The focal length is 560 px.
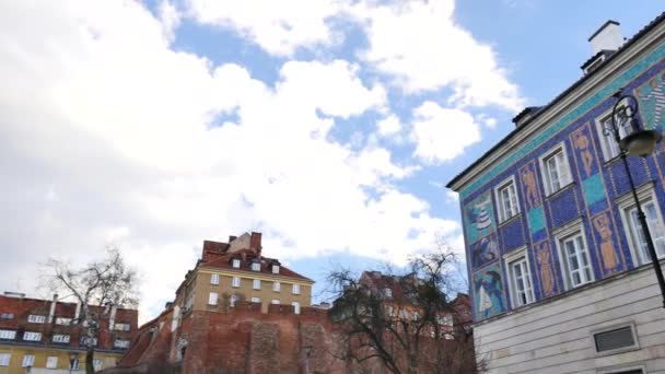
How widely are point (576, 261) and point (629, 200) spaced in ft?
8.74

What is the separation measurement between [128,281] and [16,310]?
3366cm

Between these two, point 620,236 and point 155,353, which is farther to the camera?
point 155,353

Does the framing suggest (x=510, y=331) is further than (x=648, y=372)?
Yes

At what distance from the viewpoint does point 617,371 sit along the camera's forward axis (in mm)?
15117

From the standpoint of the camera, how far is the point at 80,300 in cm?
3925

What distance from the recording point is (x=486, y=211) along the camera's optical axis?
22219mm

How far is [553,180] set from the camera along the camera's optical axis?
62.8 ft

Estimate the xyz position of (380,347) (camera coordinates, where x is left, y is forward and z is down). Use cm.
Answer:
(-205, 2402, 689)

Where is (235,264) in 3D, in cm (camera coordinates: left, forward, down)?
(1001, 5778, 798)

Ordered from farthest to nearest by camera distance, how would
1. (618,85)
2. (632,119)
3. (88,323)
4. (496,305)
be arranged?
(88,323) > (496,305) > (618,85) > (632,119)

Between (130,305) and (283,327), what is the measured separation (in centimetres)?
1249

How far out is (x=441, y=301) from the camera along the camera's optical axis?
83.6ft

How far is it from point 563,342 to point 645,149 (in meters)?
9.83

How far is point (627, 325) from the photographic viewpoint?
15.1 m

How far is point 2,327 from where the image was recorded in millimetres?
61531

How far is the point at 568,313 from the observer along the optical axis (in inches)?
672

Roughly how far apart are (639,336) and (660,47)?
317 inches

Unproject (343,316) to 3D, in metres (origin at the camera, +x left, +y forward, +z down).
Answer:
(-0.53, 25.77, 5.98)

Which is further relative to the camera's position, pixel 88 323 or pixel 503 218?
pixel 88 323

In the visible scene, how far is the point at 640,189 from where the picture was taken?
619 inches

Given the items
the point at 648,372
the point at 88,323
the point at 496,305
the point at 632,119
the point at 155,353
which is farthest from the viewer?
the point at 155,353

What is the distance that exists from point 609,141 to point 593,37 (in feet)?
19.1
